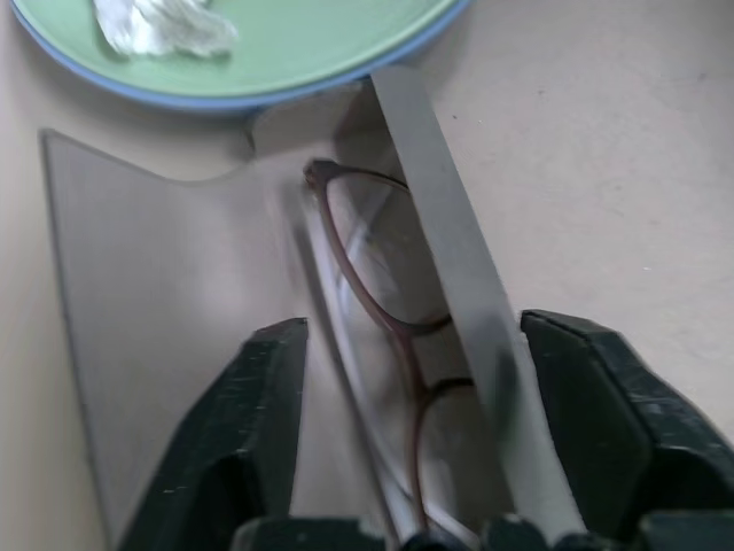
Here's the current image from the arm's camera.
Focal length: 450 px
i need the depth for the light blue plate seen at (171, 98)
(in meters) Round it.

0.14 meters

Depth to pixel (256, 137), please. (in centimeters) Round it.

15 centimeters

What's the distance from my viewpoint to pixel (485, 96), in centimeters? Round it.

16 centimeters

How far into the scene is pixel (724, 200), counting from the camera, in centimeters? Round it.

14 centimeters

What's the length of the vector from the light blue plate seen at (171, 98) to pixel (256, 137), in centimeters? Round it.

3 centimeters

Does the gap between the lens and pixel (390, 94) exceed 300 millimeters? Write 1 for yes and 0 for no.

0

